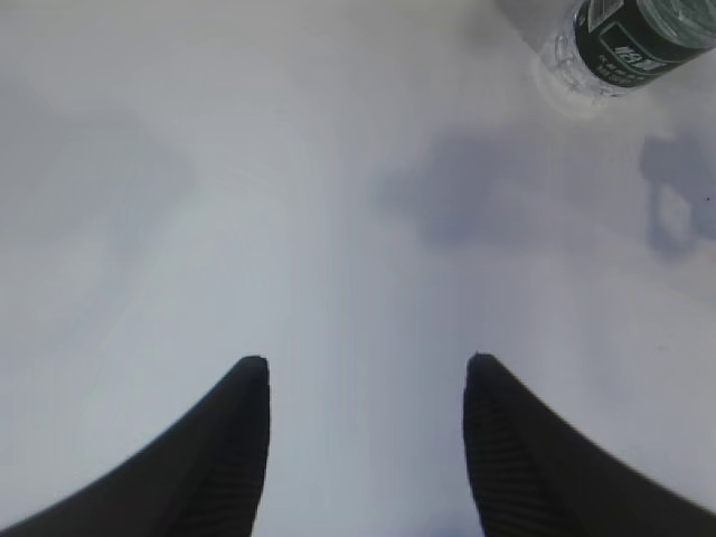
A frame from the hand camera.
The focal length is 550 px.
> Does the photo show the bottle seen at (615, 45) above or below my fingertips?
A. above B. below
A
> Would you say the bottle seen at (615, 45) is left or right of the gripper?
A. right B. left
A
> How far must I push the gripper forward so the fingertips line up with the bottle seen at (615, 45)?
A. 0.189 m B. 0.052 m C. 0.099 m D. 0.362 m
A
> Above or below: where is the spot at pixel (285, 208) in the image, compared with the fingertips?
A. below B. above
B
